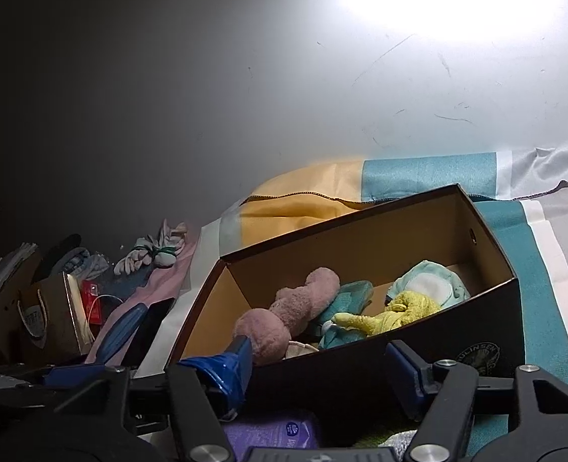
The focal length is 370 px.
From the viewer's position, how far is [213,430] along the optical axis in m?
0.064

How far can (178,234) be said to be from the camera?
0.919 m

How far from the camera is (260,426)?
11.07 inches

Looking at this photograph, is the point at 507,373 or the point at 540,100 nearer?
the point at 507,373

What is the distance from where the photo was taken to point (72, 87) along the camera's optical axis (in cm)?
83.8

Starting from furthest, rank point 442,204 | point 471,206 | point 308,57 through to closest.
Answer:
1. point 308,57
2. point 442,204
3. point 471,206

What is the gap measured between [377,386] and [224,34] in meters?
0.648

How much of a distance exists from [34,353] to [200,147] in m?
0.632

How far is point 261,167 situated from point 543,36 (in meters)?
0.585

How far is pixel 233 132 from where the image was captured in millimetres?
741

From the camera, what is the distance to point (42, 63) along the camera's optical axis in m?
0.842

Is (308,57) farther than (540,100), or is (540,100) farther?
(308,57)

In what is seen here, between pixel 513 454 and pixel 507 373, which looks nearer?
pixel 513 454

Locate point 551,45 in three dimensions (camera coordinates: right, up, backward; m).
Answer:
(0.415, 0.310, -0.434)

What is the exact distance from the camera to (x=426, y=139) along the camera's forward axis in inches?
23.79

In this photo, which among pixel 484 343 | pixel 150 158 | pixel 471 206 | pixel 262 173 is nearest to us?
pixel 484 343

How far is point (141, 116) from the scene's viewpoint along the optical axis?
0.803m

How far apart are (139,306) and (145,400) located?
0.687 m

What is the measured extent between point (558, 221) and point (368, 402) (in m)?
0.354

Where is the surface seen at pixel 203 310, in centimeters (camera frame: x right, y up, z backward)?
(-9.4, -9.1, -42.6)

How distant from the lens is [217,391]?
9.7cm

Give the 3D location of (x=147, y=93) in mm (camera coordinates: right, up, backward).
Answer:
(-309, 308, -767)

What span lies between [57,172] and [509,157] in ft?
3.919
